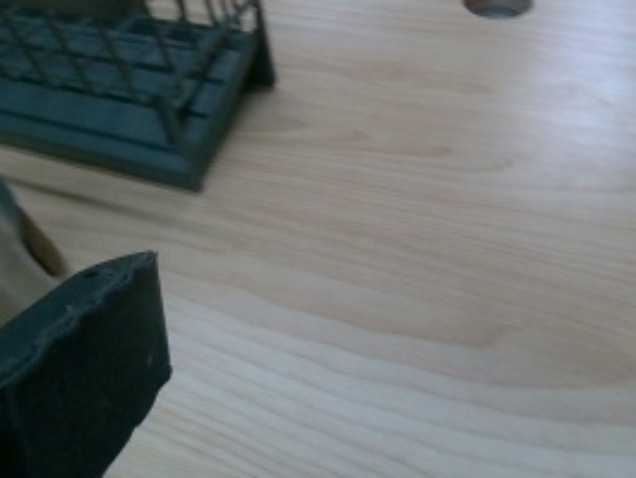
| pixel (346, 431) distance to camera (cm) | 19.0 |
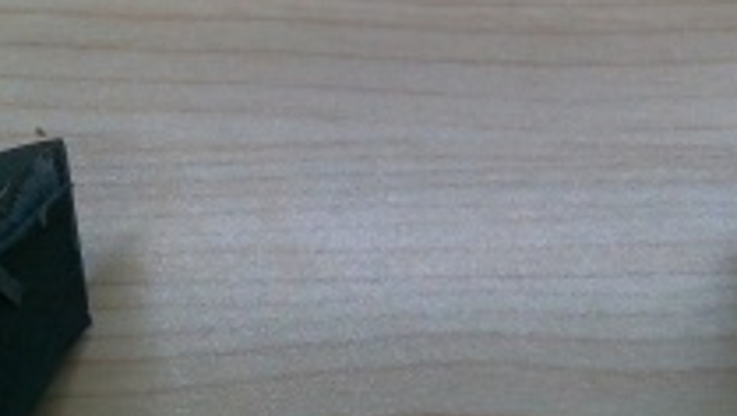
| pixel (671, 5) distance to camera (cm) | 11.3 |
